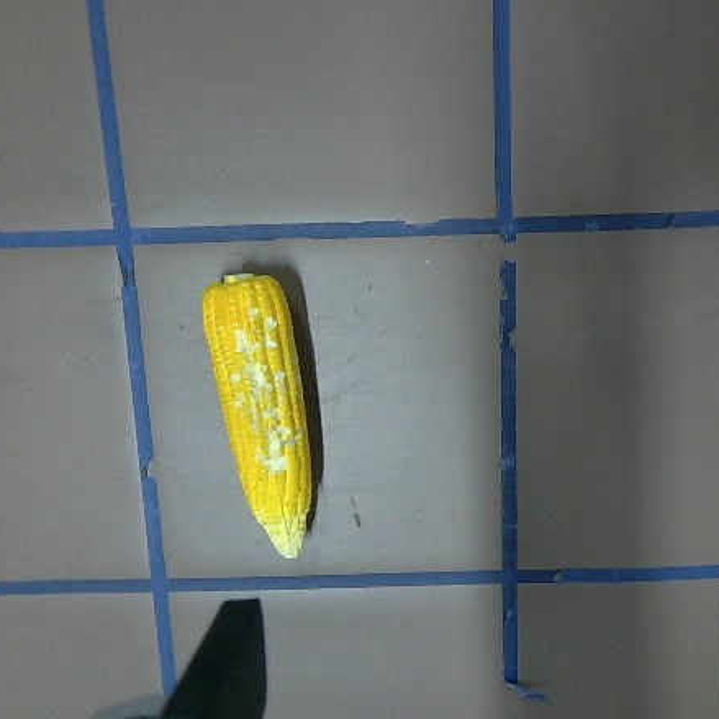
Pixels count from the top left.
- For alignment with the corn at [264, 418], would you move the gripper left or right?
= left
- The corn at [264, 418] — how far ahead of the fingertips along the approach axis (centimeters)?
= 29.9
